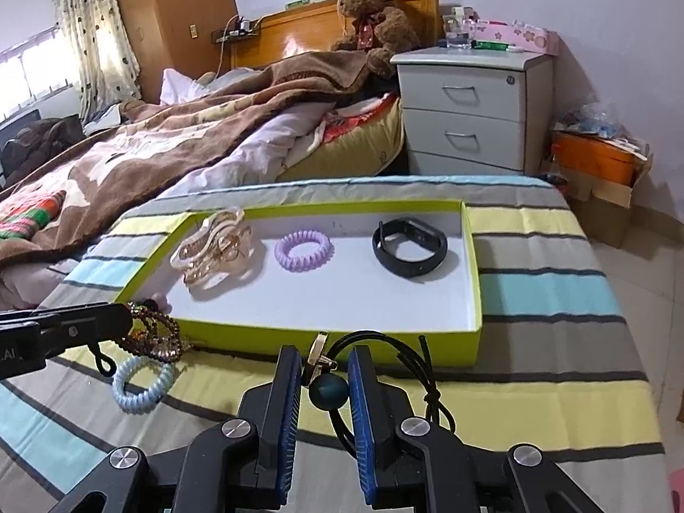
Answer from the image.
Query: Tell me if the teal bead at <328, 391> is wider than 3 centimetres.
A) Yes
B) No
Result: B) No
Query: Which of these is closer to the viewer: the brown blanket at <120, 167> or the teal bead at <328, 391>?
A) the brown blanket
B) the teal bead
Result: B) the teal bead
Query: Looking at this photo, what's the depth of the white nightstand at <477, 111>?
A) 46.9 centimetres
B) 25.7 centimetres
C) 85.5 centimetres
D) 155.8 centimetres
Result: C) 85.5 centimetres
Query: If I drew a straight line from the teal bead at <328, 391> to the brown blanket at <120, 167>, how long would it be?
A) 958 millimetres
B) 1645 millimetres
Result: A) 958 millimetres
